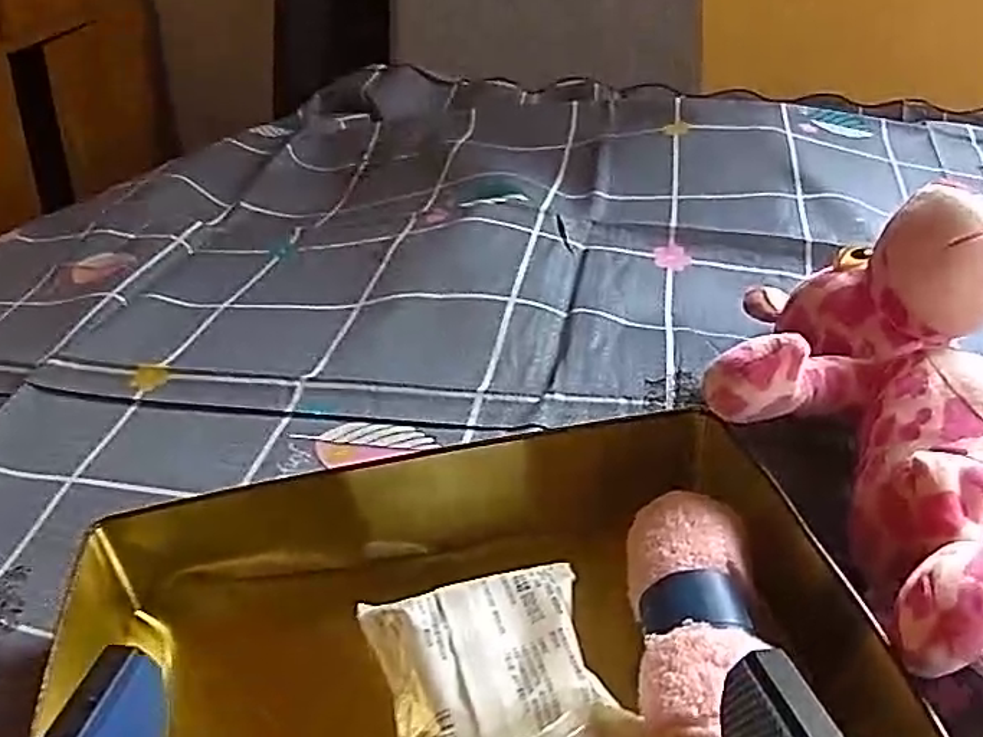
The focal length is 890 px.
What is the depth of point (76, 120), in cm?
115.0
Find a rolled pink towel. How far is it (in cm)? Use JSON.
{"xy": [687, 624], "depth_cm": 28.8}
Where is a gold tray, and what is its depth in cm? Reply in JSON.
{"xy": [219, 566], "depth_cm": 38.1}
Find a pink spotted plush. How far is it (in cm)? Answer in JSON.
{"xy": [953, 465], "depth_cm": 28.1}
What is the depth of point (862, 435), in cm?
36.1
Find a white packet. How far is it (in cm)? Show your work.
Pixel: (492, 681)
Edge pixels: (392, 704), (584, 658)
Size in the image = √((584 − 392)² + (704 − 658)²) = 197 px
True size ≈ 6.9 cm
Depth = focal length × true size / size in the image = 890 × 6.9 / 197 = 31.2 cm
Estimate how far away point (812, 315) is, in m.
0.423
